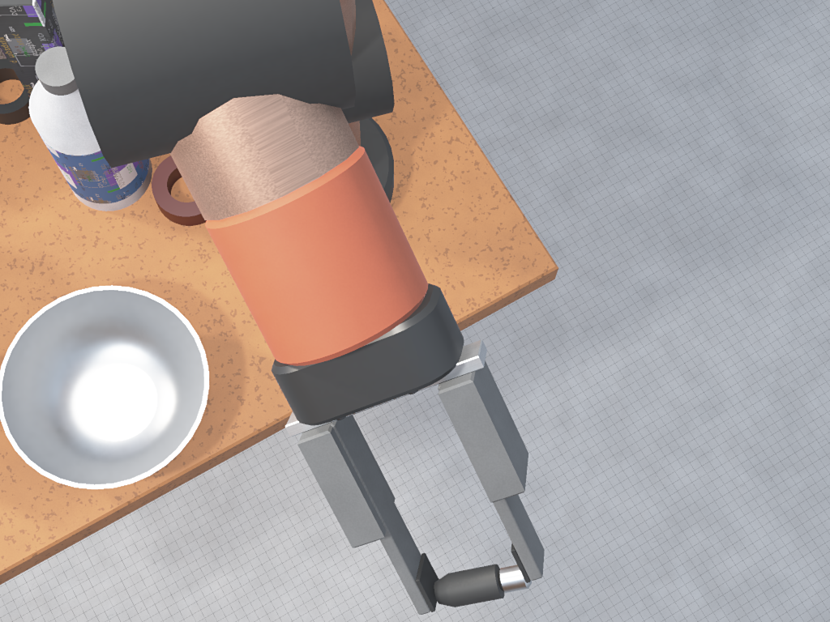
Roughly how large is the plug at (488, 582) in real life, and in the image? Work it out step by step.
Real span ≈ 4.2 cm
Edges: (434, 593), (523, 576)
Apparent span = √((523 − 434)² + (593 − 576)²) = 91 px
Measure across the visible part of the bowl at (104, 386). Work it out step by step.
Real span ≈ 14.7 cm
Edges: (104, 286), (104, 487)
Apparent span = 487 − 286 = 201 px
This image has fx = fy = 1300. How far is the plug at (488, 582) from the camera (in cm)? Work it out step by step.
Distance = focal length × real span ÷ apparent span = 1300 × 4.2 ÷ 91 = 60.0 cm
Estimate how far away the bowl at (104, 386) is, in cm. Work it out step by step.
Distance = focal length × real span ÷ apparent span = 1300 × 14.7 ÷ 201 = 95.1 cm
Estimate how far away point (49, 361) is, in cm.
96.5
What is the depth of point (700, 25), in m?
2.15
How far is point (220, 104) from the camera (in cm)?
48.9
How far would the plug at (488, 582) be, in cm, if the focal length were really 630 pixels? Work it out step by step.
Distance = focal length × real span ÷ apparent span = 630 × 4.2 ÷ 91 = 29.1 cm
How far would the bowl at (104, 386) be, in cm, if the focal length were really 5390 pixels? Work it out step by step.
Distance = focal length × real span ÷ apparent span = 5390 × 14.7 ÷ 201 = 394.2 cm
